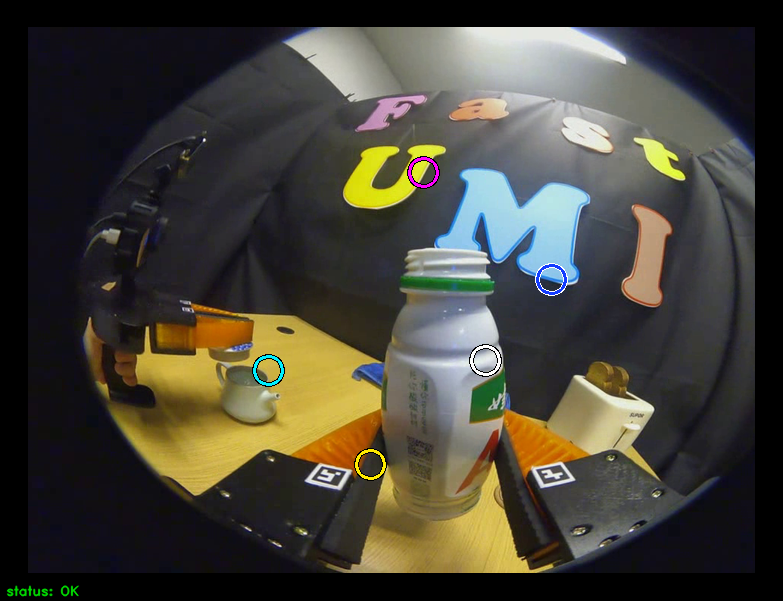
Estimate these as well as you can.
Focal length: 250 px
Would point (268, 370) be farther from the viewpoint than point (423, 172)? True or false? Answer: false
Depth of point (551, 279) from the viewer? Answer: 444 mm
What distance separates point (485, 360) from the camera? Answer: 80 mm
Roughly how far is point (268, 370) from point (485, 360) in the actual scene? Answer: 488 mm
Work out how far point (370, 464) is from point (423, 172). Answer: 743 mm
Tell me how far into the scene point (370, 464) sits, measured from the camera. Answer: 80 mm
